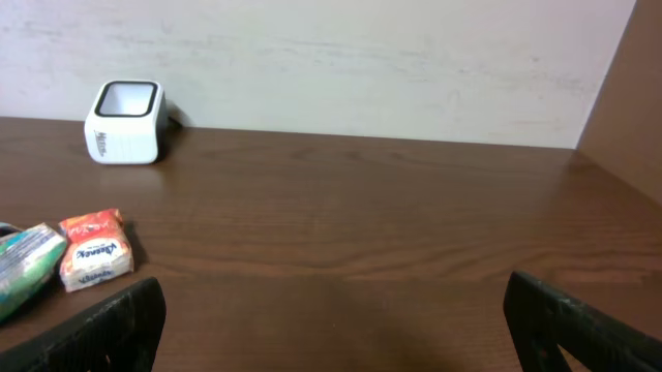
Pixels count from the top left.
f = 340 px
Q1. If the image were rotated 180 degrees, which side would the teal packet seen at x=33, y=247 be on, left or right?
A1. right

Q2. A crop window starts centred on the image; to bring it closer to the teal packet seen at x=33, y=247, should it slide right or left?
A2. left

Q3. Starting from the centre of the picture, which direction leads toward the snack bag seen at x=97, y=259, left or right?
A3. left

